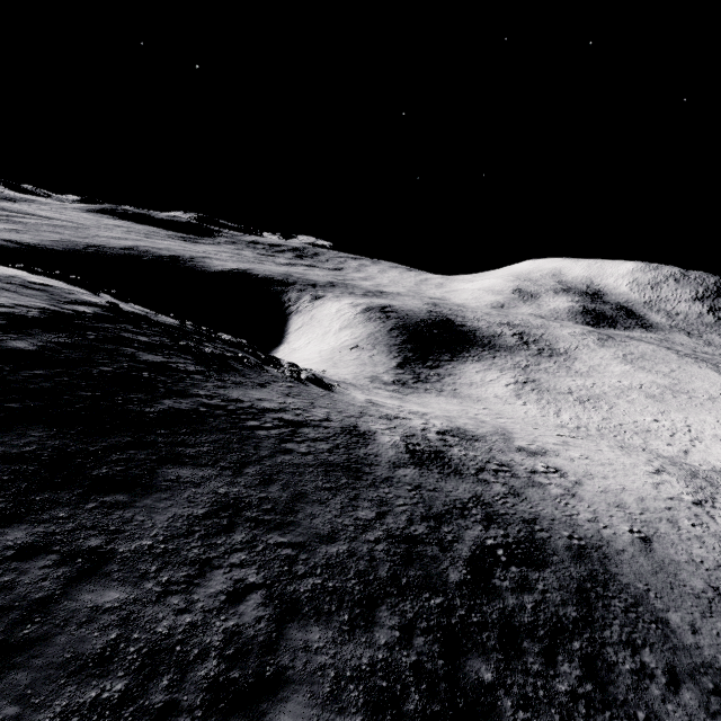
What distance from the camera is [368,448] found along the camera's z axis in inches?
684

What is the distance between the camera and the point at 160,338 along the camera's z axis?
20625 millimetres

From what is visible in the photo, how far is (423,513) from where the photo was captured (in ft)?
45.0

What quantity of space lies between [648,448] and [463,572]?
117 feet

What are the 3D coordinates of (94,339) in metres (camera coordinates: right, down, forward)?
(-12.18, -0.95, 16.48)

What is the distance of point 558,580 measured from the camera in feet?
41.2

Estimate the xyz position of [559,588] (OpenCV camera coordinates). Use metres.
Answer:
(6.72, 7.71, 12.19)

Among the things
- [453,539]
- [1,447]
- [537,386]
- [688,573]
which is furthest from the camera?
[537,386]

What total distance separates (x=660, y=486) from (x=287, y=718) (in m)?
27.3

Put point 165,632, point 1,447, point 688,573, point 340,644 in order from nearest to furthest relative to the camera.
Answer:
point 165,632 < point 340,644 < point 1,447 < point 688,573

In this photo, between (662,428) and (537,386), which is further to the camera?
(537,386)

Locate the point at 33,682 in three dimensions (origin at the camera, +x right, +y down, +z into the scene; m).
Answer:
(-5.02, 4.93, 5.53)

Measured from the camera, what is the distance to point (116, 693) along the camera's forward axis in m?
5.78

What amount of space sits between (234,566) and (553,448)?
84.6 feet

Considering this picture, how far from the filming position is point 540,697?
8398 mm

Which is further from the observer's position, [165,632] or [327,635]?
[327,635]

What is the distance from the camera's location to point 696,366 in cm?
7294

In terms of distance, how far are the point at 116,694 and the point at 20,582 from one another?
9.26ft

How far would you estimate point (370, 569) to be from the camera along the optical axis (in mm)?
10180

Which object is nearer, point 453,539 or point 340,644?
point 340,644

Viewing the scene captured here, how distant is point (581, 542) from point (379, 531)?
9679 mm

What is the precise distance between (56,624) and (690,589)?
803 inches

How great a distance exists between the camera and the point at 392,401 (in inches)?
1377
